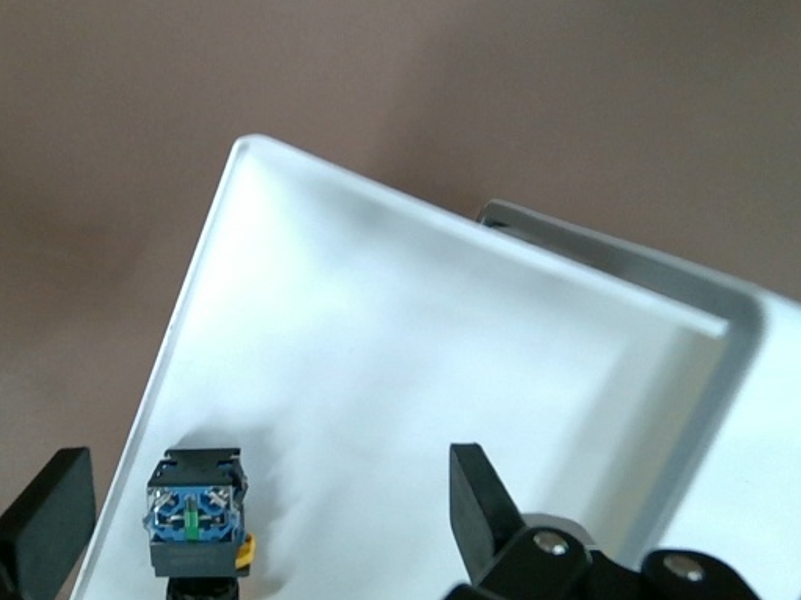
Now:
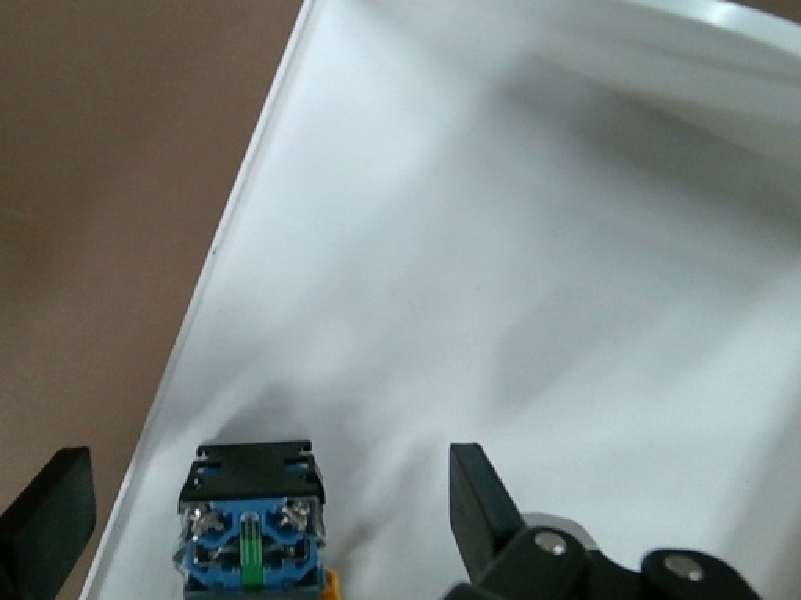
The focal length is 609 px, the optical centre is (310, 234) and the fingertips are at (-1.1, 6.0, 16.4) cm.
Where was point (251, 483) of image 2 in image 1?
[193, 476]
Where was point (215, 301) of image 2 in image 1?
[175, 356]
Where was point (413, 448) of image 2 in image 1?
[310, 456]
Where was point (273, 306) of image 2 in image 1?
[214, 360]
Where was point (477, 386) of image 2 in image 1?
[353, 416]
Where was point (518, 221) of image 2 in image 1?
[380, 308]
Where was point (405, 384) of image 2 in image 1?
[303, 413]
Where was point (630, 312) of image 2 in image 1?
[461, 367]
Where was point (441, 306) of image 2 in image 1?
[327, 362]
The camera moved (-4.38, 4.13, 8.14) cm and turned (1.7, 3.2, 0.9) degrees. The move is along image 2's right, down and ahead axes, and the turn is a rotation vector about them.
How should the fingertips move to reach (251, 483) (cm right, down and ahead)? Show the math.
Same point in image 1: (193, 476)
Lens distortion: small
With the camera's turn undone = (193, 476) rotated by (-1.7, -3.2, -0.9) degrees = (160, 502)
Shift in x = 160 - 251 = -91 px
Pixels from centre = 160 - 310 = -150 px
Depth = (focal length · move right - pixels from centre · move ahead) / shift = (609 · (-4.38) - (-150) · 8.14) / (-91) = (-2667.42 - (-1221)) / (-91) = -1446.42 / (-91) = 15.9 cm
Right of the camera = (x - centre x) · depth / focal length = (251 - 310) · 15.9 / 609 = -1.5 cm
Down from the camera = (y - centre y) · depth / focal length = (483 - 234) · 15.9 / 609 = 6.5 cm
From the fingertips = (right, down, depth) - fingertips = (-1.5, 6.5, 15.9) - (-1.1, 6.0, 16.4) = (-0.4, 0.5, -0.5) cm
Is that point where the fingertips would close? yes
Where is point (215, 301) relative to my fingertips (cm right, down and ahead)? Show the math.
Same point in image 1: (175, 356)
Lens distortion: small
With the camera's turn undone = (175, 356) rotated by (-1.7, -3.2, -0.9) degrees = (140, 379)
Shift in y = 379 - 301 = 78 px
Pixels from centre = 379 - 234 = 145 px
Depth = (focal length · move down - pixels from centre · move ahead) / shift = (609 · 4.13 - 145 · 8.14) / 78 = (2515.17 - 1180.3) / 78 = 1334.87 / 78 = 17.1 cm
Right of the camera = (x - centre x) · depth / focal length = (215 - 310) · 17.1 / 609 = -2.7 cm
Down from the camera = (y - centre y) · depth / focal length = (301 - 234) · 17.1 / 609 = 1.9 cm
From the fingertips = (right, down, depth) - fingertips = (-2.7, 1.9, 17.1) - (-1.1, 6.0, 16.4) = (-1.6, -4.1, 0.7) cm
Is that point where the fingertips would close? no
